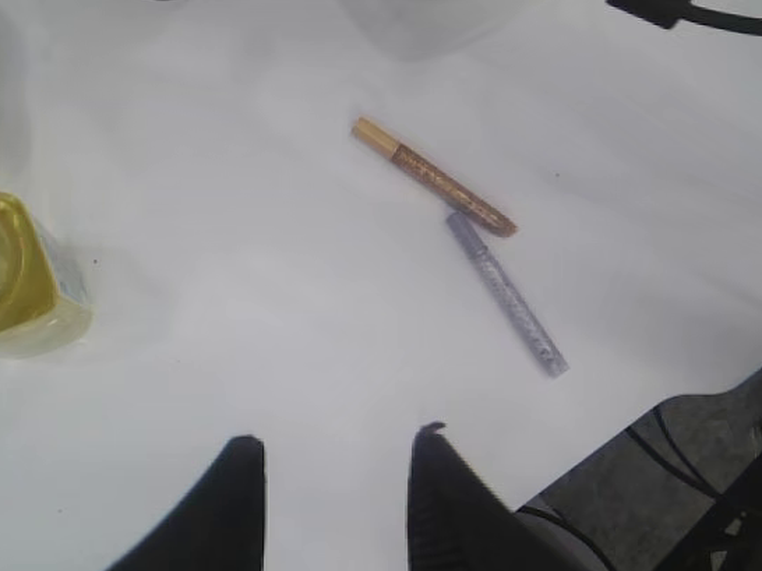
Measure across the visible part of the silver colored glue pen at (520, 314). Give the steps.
True size ≈ 12.8 cm
Edges: (452, 215), (560, 373)
Size in pixels = √((560 - 452)² + (373 - 215)²) = 191 px
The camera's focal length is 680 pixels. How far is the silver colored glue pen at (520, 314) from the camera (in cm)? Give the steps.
Distance from the camera = focal length · true size / size in pixels = 680 · 12.8 / 191 = 45.6 cm
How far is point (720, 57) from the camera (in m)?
0.520
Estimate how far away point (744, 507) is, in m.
0.500
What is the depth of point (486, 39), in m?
0.484
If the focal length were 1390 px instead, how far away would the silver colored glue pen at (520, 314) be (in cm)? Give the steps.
Distance from the camera = focal length · true size / size in pixels = 1390 · 12.8 / 191 = 93.2 cm
